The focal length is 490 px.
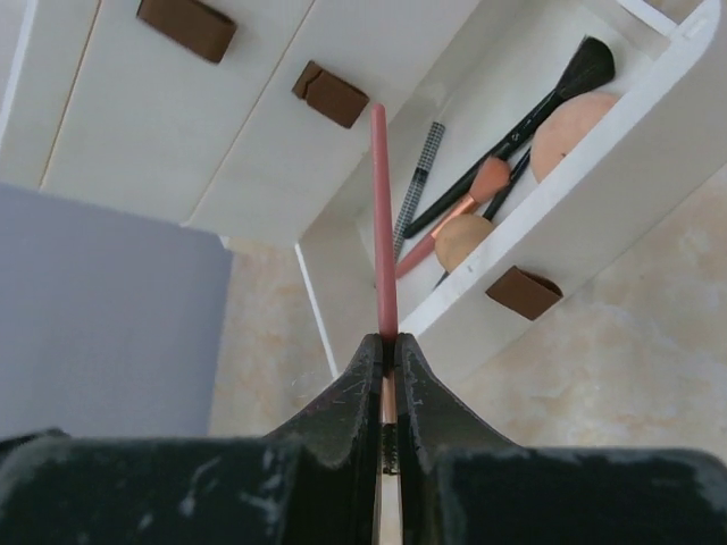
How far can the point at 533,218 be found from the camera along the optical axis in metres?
0.205

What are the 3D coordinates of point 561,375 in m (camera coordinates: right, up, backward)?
(0.109, -0.057, -0.260)

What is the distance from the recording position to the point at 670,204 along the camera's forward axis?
0.740ft

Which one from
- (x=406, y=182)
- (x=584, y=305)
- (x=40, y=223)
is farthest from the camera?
(x=40, y=223)

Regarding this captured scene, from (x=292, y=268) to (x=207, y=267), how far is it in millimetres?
211

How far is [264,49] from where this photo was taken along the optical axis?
243 millimetres

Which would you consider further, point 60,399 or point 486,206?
point 60,399

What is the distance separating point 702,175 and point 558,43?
0.125 m

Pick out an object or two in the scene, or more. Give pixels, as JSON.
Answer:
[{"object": "thin pink-handled spoolie brush", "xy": [381, 216]}]

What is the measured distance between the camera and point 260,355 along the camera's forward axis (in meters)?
0.536

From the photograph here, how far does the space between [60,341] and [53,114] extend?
40.8cm

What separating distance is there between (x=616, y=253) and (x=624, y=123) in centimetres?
8.7

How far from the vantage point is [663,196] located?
21.8 centimetres

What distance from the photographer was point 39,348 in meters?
0.559

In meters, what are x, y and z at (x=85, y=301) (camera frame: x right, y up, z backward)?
(-0.316, -0.033, -0.589)

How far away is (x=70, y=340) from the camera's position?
0.577 meters

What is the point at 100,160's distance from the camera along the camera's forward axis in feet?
0.880

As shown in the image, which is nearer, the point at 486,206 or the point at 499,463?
the point at 499,463
